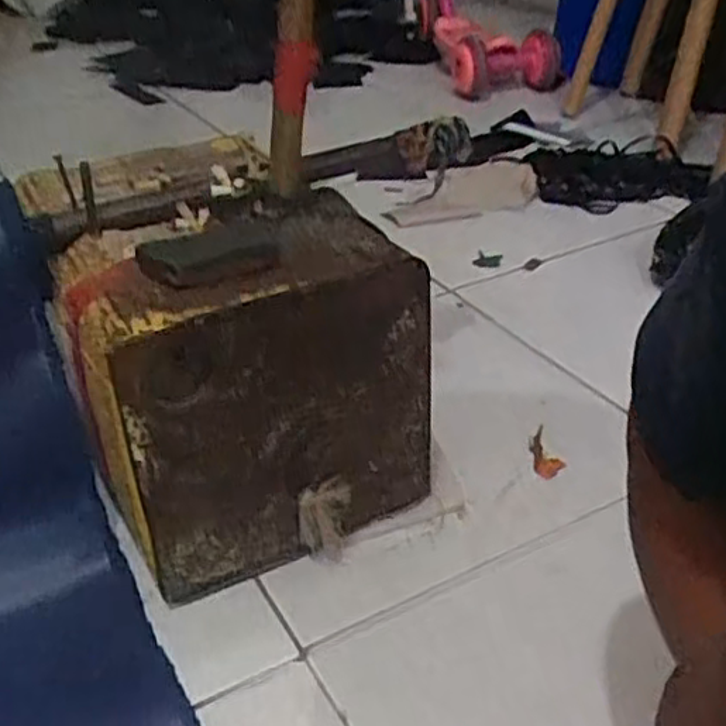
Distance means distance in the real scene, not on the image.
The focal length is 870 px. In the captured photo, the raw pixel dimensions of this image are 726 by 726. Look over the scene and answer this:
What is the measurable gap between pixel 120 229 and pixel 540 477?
1.378ft

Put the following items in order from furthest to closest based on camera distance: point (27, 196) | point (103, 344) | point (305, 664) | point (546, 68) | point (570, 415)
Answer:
point (546, 68), point (570, 415), point (27, 196), point (305, 664), point (103, 344)

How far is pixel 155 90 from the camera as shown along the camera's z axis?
5.812 ft

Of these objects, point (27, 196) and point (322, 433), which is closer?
point (322, 433)

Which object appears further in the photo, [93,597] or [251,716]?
[93,597]

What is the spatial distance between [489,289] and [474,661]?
0.59 metres

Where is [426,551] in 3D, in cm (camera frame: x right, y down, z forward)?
(5.2, 15.4, 71.0)

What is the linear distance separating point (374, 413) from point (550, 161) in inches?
38.42

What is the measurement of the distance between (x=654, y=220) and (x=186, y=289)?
870mm

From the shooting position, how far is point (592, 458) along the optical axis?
0.80 metres

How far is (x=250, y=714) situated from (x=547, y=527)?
0.946 feet

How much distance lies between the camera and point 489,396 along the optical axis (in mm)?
897

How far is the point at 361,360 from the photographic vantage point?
0.63m

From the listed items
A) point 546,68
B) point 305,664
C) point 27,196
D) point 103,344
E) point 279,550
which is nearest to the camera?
point 103,344

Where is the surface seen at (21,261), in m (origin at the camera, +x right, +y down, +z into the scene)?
(-0.249, -0.074, 0.640)

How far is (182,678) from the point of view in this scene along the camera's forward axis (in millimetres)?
606

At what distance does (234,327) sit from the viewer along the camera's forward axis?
1.881 ft

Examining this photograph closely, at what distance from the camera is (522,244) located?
1215 mm

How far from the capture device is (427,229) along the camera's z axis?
48.41 inches

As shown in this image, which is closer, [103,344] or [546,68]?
[103,344]

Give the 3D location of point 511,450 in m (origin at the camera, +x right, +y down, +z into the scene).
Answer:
(0.140, 0.082, 0.819)

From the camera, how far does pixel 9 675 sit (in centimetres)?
59.6

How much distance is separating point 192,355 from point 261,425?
79 mm
